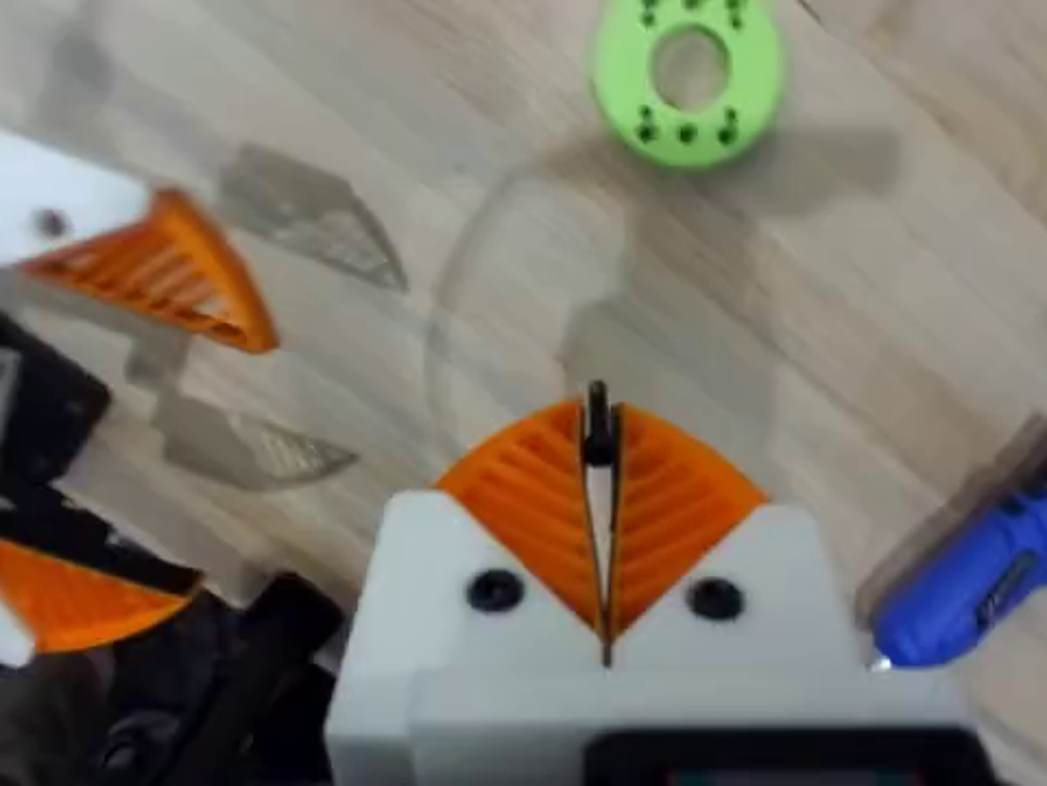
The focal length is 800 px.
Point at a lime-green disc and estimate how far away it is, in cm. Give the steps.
Pixel: (690, 140)
Edges: (594, 84), (781, 84)
Apparent size = 781 - 594 = 187 px
True size: about 8.7 cm
Depth = focal length * true size / apparent size = 800 * 8.7 / 187 = 37.2 cm
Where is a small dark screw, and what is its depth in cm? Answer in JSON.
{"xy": [496, 588], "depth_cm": 14.0}
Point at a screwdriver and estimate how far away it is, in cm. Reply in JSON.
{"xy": [1024, 542], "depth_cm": 41.2}
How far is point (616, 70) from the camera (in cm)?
37.0
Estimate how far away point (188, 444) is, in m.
0.442
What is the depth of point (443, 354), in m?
0.427
